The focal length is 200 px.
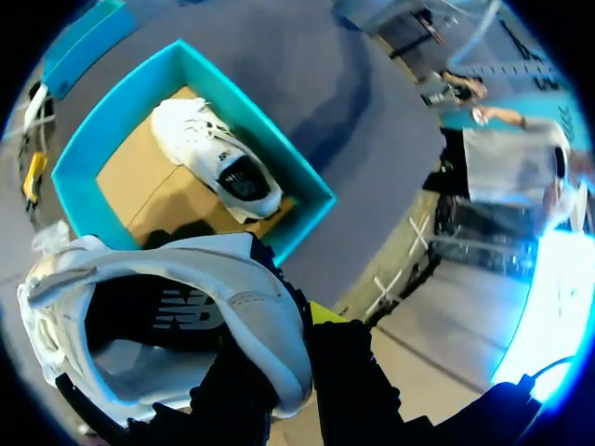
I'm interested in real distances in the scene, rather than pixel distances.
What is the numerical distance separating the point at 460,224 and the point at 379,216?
1780 mm

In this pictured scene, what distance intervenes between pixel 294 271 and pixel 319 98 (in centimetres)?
39.9

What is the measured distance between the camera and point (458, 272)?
133.2 cm

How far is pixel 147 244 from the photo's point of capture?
0.293m

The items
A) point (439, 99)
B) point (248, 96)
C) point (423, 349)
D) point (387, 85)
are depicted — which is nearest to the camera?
point (248, 96)

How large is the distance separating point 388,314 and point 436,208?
3.957 ft

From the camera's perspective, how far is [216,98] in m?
0.254

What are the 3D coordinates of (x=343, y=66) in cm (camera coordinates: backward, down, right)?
(-39.8, -44.8, 13.3)

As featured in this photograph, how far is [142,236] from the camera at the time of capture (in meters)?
0.289

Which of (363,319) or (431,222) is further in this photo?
(431,222)

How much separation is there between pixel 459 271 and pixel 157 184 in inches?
83.78

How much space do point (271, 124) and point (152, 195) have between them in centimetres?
25.5

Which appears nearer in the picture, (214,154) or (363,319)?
(214,154)

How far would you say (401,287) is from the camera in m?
1.598

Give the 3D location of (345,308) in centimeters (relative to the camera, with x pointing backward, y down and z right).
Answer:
(-140.4, 62.4, 38.5)

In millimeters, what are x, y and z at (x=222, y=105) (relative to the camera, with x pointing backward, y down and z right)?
(-262, -201, -120)

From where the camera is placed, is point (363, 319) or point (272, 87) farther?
point (363, 319)

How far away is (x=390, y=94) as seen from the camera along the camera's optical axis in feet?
1.496

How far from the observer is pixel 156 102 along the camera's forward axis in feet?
0.841

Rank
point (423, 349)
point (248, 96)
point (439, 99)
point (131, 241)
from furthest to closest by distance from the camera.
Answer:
point (439, 99) > point (423, 349) > point (248, 96) > point (131, 241)

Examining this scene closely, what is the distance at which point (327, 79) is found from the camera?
0.387 meters

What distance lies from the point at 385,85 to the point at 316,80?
0.840ft

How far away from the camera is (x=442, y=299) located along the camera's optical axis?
47.48 inches
